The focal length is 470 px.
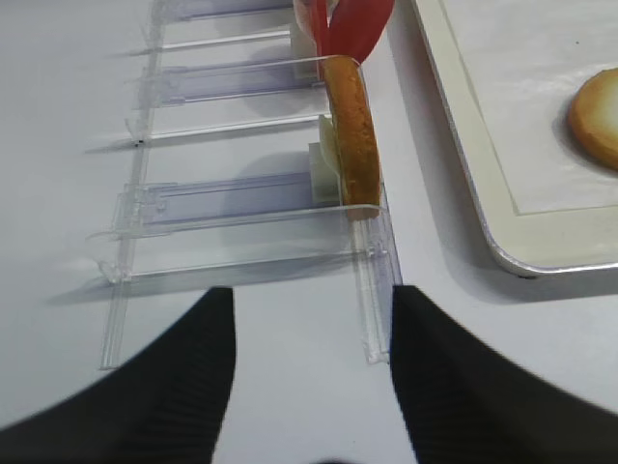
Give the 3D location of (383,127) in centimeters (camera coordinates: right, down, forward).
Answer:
(6.1, -6.9, 39.1)

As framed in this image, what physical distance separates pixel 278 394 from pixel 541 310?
0.573 feet

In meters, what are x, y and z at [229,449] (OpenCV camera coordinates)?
(-0.046, 0.138, 0.274)

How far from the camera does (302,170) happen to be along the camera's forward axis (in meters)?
0.373

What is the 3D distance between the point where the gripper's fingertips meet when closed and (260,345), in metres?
0.194

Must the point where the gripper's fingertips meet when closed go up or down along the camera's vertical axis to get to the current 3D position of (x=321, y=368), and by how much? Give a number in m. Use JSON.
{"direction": "down", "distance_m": 0.070}

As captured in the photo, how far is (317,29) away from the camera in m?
0.358

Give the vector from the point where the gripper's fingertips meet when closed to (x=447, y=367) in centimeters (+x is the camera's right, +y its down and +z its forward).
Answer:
(2.2, -0.1, -4.0)

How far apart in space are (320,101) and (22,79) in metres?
0.282

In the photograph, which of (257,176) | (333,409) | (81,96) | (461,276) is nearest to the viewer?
(333,409)

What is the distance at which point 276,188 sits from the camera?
365mm

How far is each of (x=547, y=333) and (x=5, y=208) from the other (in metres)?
0.403

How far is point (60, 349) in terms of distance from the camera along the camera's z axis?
0.311 metres

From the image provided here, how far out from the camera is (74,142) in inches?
15.85

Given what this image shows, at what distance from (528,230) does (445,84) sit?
5.34 inches

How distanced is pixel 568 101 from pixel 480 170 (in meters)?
0.113

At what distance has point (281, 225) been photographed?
0.347 metres

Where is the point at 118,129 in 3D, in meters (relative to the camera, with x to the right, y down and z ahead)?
(-0.163, -0.069, 0.405)

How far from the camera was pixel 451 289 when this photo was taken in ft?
1.033

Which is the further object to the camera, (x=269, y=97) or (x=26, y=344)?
(x=269, y=97)

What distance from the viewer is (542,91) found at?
39.3 centimetres

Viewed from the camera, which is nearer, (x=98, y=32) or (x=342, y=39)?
(x=342, y=39)

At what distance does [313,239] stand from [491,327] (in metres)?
0.130

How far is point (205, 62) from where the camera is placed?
1.451ft

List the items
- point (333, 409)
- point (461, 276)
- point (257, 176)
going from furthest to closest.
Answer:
point (257, 176), point (461, 276), point (333, 409)

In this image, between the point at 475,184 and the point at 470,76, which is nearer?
the point at 475,184

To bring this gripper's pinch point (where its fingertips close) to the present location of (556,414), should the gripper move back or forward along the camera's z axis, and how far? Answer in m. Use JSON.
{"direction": "back", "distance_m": 0.057}
